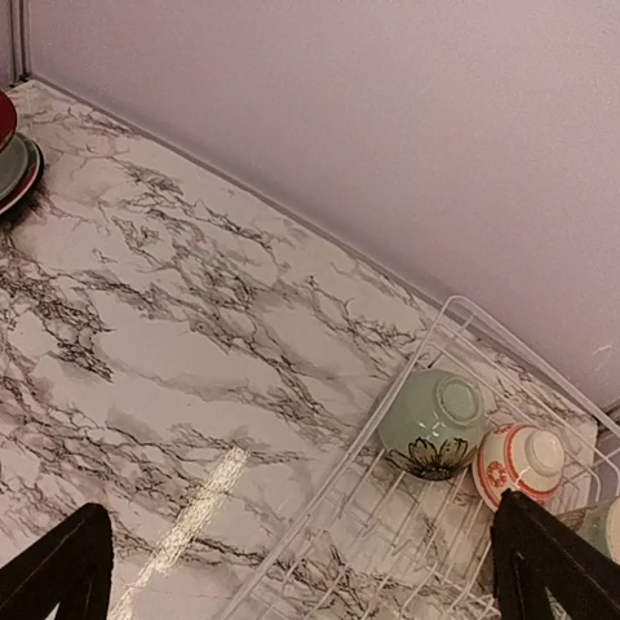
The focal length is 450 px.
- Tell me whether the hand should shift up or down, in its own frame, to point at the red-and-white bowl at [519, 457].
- Down.
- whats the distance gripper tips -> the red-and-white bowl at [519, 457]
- 37.4 centimetres.
